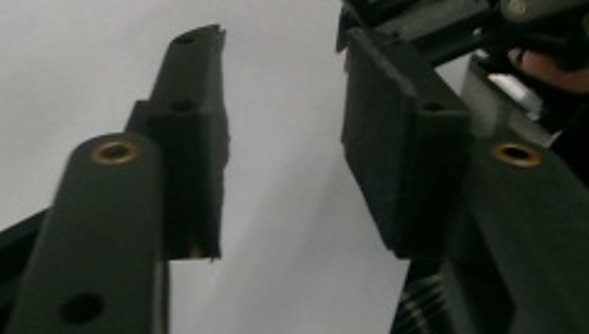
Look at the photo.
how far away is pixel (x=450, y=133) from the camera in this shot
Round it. The camera is 9 centimetres from pixel (x=450, y=133).
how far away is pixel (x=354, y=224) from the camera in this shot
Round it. The camera is 25 centimetres from pixel (x=354, y=224).
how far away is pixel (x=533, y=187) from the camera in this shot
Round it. The camera is 8 centimetres from pixel (x=533, y=187).
